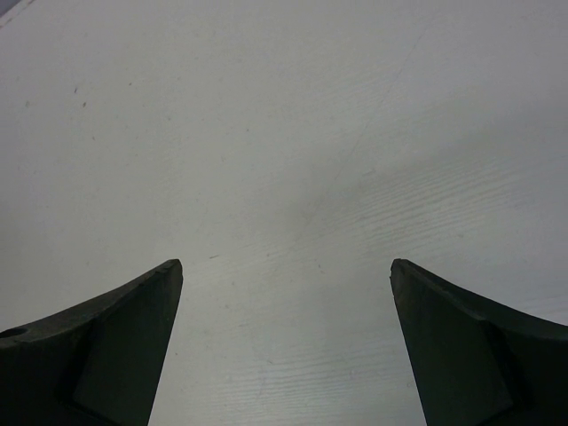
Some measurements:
Need depth of the point at x=163, y=351 from the camera.
Answer: 0.129 m
Need depth of the point at x=437, y=119 from the camera.
Answer: 0.240 m
How much more depth does the point at x=169, y=59 have than the point at x=402, y=147?
Answer: 0.097 m
Where along the depth axis is the point at x=288, y=264, counting from the camera?
Answer: 0.272 m
Is the point at x=247, y=278 in excess of 0.4 m from the lens?
Answer: no
